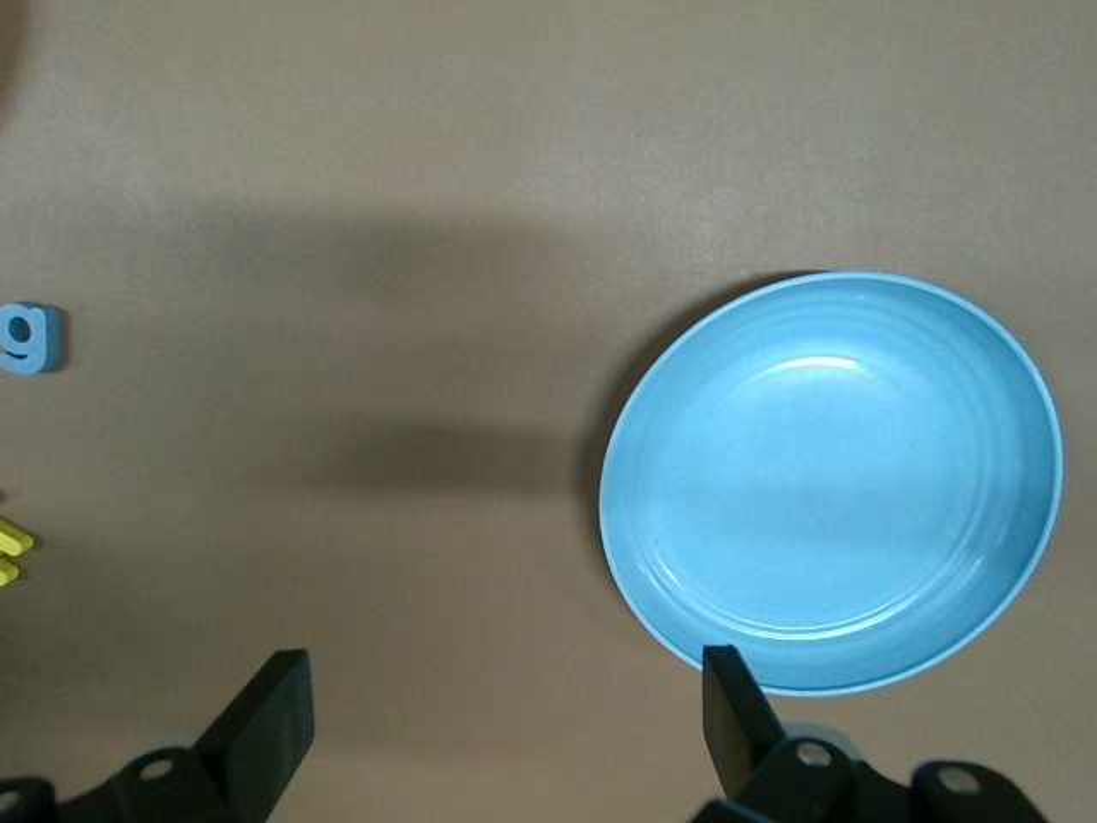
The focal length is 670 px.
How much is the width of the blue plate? 19.5 cm
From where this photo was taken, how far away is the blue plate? 30.7 cm
